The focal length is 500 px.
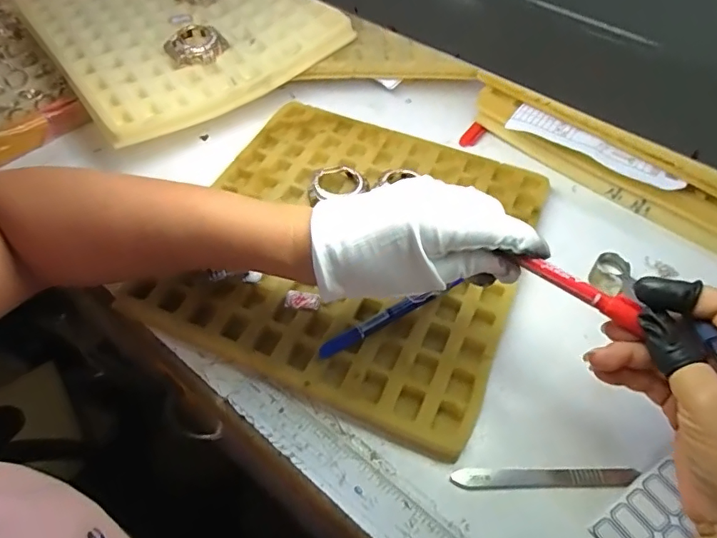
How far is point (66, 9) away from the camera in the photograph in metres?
0.49

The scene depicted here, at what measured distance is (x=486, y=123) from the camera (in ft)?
1.60

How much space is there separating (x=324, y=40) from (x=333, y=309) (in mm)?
285

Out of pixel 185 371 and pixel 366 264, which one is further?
pixel 185 371

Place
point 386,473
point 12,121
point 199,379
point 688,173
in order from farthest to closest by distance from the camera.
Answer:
point 12,121, point 688,173, point 199,379, point 386,473

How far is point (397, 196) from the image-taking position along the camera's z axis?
280 millimetres

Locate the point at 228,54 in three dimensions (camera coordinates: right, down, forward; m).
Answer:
(-0.126, -0.207, 0.486)

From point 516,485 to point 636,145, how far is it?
0.28m

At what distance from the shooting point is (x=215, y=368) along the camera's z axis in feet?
1.13

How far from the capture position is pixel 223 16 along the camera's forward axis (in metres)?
0.51

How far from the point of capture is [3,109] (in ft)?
1.51

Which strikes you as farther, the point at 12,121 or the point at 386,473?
the point at 12,121

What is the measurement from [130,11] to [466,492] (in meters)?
0.55

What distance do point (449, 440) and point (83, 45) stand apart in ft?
1.54

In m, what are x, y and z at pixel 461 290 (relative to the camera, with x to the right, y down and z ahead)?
(0.076, 0.015, 0.370)

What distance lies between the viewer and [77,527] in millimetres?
249

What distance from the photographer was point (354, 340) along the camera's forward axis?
33.7 centimetres

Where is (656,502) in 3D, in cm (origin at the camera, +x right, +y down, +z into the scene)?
(17.1, 13.4, 29.1)

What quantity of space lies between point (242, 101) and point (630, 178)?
1.136ft

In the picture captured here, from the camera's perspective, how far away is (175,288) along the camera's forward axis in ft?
1.19

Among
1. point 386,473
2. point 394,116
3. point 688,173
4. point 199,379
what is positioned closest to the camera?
point 386,473

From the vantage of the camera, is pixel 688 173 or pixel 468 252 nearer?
pixel 468 252

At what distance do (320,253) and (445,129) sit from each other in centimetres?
31.1
